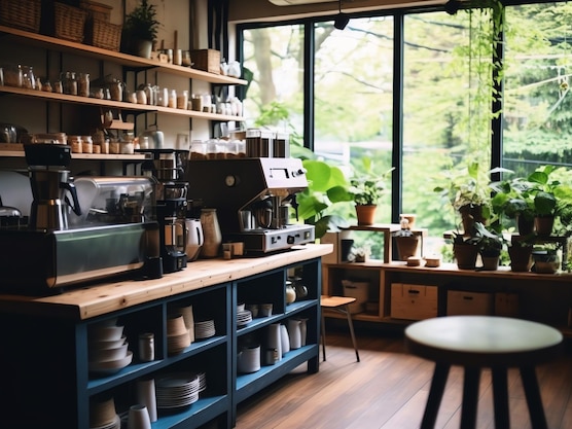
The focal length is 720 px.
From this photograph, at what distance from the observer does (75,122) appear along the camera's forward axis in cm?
476

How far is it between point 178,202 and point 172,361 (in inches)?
28.9

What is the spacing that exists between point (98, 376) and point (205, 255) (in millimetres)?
1210

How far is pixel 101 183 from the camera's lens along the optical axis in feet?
10.2

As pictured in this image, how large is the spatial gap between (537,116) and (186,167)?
3142mm

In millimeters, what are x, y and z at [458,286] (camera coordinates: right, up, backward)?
(1328, -555, -5562)

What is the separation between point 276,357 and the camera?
4.08 metres

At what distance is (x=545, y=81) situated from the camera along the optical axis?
18.1 feet

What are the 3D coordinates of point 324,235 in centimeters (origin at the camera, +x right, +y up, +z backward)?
(30, -16, -566)

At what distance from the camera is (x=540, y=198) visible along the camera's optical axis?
4.98m

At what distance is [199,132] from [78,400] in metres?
3.69

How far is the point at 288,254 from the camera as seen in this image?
13.4 feet

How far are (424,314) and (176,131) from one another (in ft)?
7.85

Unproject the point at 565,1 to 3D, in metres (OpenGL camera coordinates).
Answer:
(2.07, 1.58, -5.35)

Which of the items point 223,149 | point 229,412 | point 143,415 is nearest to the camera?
point 143,415

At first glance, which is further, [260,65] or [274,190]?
[260,65]

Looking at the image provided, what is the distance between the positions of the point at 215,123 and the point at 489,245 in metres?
2.50

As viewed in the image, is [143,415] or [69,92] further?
[69,92]

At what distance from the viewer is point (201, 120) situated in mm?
6035

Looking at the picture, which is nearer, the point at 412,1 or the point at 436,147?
the point at 412,1

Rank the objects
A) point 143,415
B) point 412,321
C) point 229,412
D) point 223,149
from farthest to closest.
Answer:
point 412,321, point 223,149, point 229,412, point 143,415

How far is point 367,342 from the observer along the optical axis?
5.43 metres

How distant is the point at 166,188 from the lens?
344 cm
